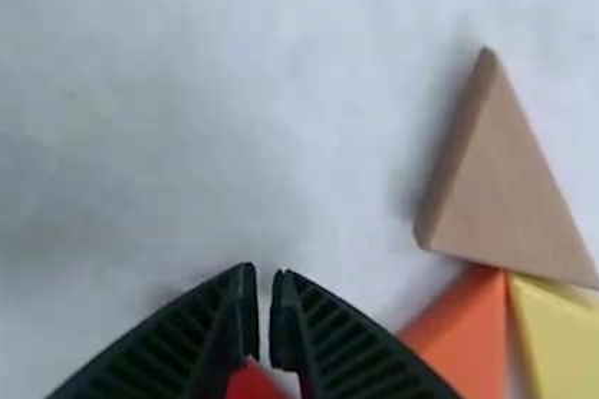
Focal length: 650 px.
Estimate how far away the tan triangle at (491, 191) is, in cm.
11.1
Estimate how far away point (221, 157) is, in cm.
11.5
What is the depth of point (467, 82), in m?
0.107
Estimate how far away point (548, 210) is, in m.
0.107
